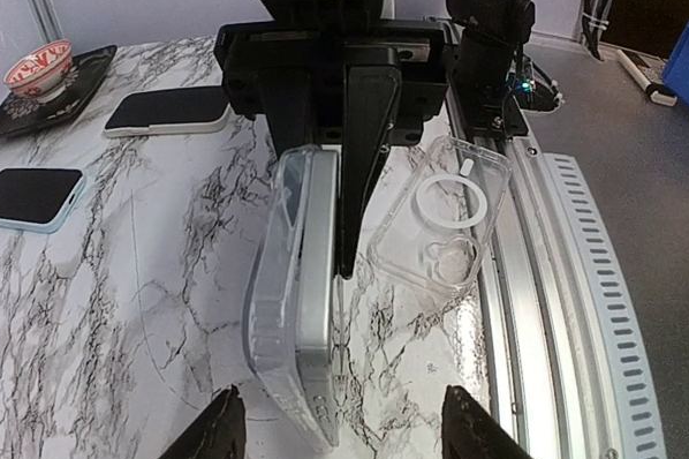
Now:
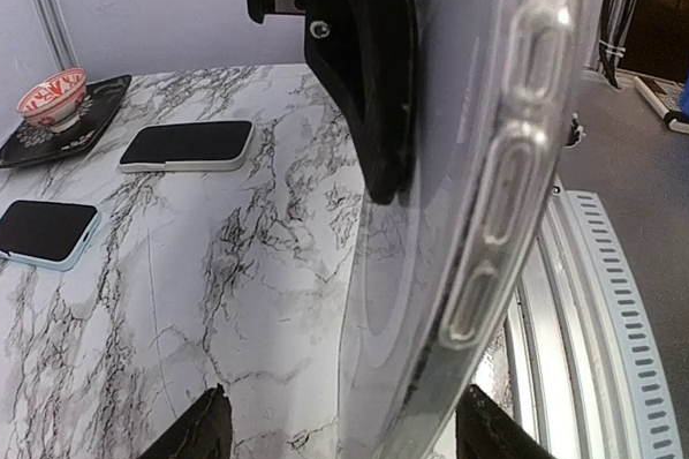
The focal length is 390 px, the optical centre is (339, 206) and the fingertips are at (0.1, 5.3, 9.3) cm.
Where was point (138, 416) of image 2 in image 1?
[120, 368]
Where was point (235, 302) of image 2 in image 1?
[215, 255]
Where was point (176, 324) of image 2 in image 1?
[158, 278]
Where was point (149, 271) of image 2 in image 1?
[132, 229]
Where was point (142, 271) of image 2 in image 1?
[125, 229]
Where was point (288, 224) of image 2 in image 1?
[267, 181]
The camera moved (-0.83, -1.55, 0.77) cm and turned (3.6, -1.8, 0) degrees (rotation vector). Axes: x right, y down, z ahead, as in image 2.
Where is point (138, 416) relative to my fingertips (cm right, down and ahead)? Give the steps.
Same point in image 1: (120, 368)
Lens distortion: too large to triangulate
Depth by eye: about 20.4 cm
Right of the camera: about -13.0 cm
Down from the camera: about 13.6 cm
Offset = (right, down, depth) - fingertips = (-13.0, 13.6, 20.4) - (0.1, 5.3, 9.3) = (-13.1, 8.3, 11.1) cm
Between the fingers? no
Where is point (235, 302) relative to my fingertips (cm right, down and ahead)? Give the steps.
Same point in image 1: (215, 255)
Lens distortion: too large to triangulate
Depth by eye: about 26.7 cm
Right of the camera: about -7.4 cm
Down from the camera: about 6.9 cm
Offset = (right, down, depth) - fingertips = (-7.4, 6.9, 26.7) - (0.1, 5.3, 9.3) = (-7.5, 1.6, 17.4) cm
Between the fingers? no
